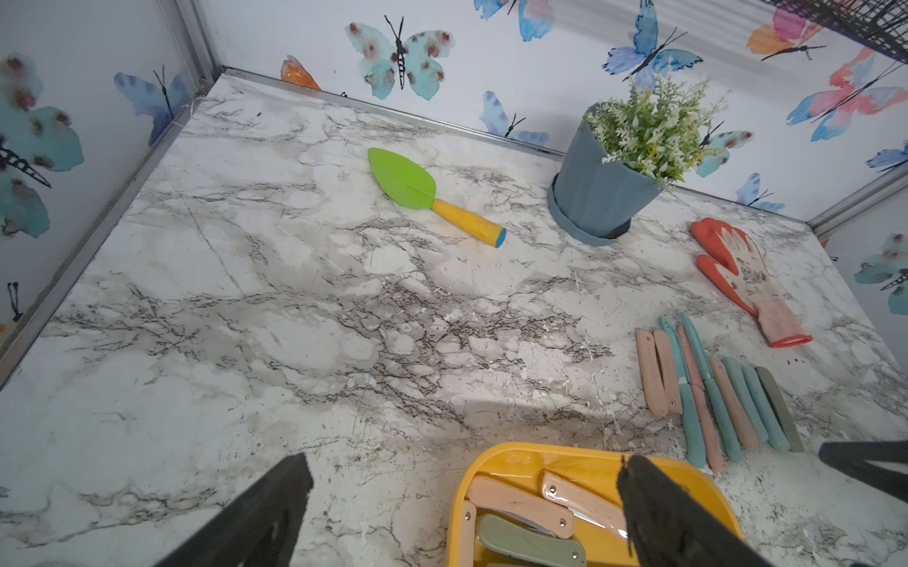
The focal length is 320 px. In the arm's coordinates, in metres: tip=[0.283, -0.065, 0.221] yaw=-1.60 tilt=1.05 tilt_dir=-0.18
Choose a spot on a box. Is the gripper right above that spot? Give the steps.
Box: at (589, 455)
Where the gripper would land: (394, 492)
Offset right in the image ≈ 0.149 m
Offset up in the image ≈ 0.024 m
Image right, in the arm's axes = (cos(yaw), sin(yaw)) = (cos(-1.60), sin(-1.60)) = (-0.029, -1.000)
Image up, in the arm's axes = (-sin(yaw), cos(yaw)) = (1.000, -0.029)
Move = offset right × image right + offset up × image up = 0.149 × (-0.029, -1.000) + 0.024 × (1.000, -0.029) = (0.020, -0.150) m
New position = tip + move = (0.283, -0.065) + (0.020, -0.150) = (0.303, -0.215) m
Distance to move = √(0.020² + (-0.150)²) = 0.151 m
Lined up (within 0.02 m)? 0.151 ≥ 0.02, so no
